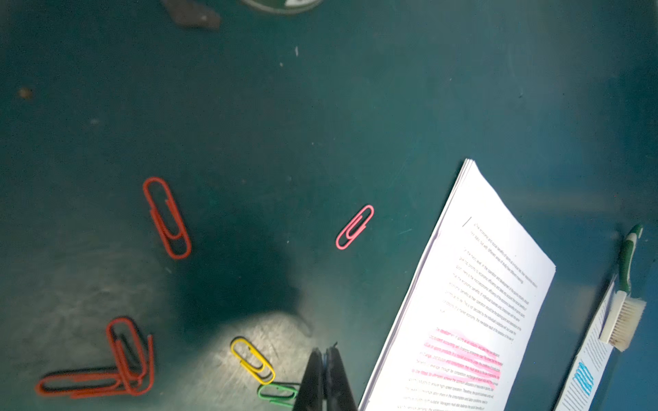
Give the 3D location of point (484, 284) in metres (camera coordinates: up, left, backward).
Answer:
(-0.047, -0.133, -0.192)

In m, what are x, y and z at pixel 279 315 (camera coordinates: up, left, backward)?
(-0.041, 0.022, -0.111)

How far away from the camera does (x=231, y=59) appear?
8.6 cm

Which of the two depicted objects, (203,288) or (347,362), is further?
(347,362)

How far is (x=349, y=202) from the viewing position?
0.12 m

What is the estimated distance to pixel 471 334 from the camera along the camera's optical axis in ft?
0.64

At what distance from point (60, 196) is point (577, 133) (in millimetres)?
374

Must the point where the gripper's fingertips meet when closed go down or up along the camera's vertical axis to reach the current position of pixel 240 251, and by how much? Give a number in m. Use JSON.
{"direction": "up", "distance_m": 0.039}

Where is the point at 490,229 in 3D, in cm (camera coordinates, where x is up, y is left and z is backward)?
(-0.4, -13.2, -18.3)

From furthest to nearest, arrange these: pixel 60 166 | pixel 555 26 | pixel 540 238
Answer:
pixel 540 238, pixel 555 26, pixel 60 166

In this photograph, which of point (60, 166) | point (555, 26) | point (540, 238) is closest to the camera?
point (60, 166)

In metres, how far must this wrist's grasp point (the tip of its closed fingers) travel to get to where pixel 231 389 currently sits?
0.05

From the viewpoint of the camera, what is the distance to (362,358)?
5.52 inches

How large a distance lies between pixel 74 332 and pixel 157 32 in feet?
0.32

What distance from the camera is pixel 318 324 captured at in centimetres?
12.2

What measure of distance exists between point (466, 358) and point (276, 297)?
184 mm

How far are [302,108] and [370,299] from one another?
0.10m

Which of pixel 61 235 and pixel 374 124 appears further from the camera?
pixel 374 124

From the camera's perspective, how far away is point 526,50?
0.17 meters

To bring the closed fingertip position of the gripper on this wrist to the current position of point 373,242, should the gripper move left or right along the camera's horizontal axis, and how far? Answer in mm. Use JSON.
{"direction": "right", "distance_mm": 27}

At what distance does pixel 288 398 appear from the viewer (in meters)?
0.12

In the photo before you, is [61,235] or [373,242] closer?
[61,235]

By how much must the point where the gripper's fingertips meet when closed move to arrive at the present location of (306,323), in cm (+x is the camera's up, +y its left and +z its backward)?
(0.3, 1.0, -2.3)

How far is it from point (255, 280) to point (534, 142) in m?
0.24

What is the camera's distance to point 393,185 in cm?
13.1

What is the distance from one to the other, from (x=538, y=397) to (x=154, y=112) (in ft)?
1.55

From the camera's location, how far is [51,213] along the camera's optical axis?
71 mm
